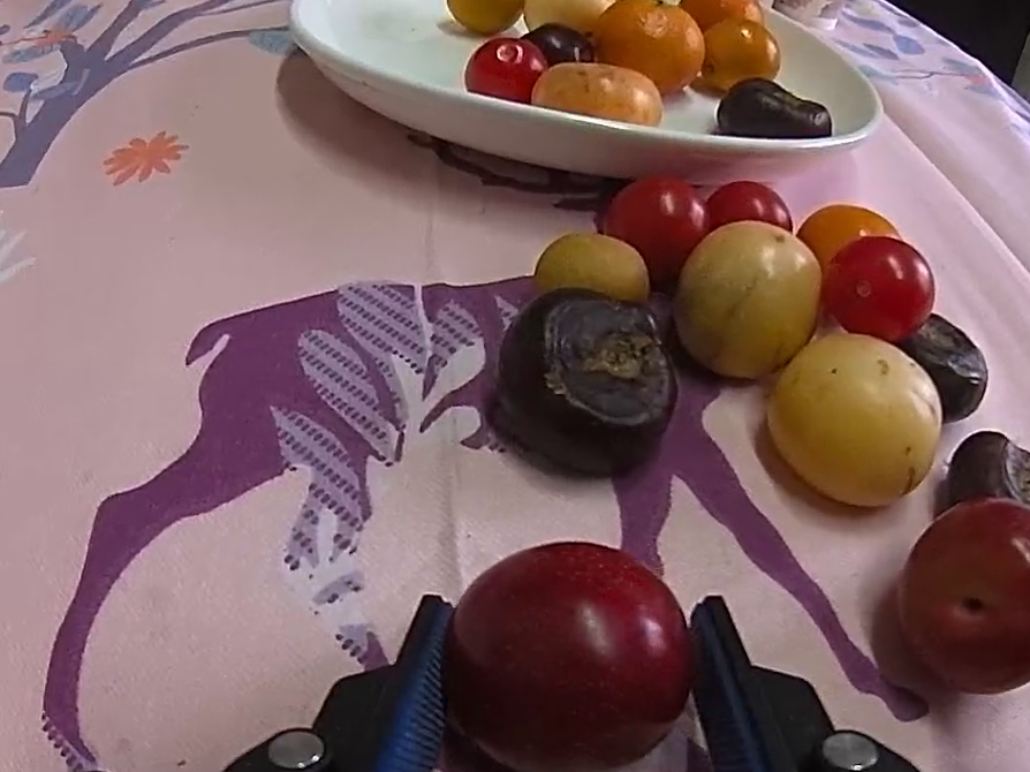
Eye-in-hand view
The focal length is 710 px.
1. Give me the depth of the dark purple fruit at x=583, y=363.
148mm.
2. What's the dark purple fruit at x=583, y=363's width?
Around 39mm, I'd say.
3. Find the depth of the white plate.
Roughly 275mm.
